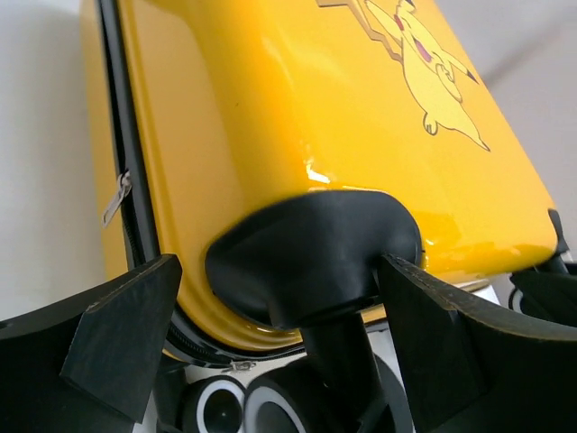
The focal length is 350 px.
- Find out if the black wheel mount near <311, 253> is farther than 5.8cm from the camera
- yep
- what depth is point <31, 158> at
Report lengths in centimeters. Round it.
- roughly 29cm
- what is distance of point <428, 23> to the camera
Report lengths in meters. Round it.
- roughly 0.33m
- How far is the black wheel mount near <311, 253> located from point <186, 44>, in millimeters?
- roughly 123mm
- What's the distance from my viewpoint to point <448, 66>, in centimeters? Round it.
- roughly 30cm
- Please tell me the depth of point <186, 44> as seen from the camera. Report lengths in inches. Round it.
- roughly 7in
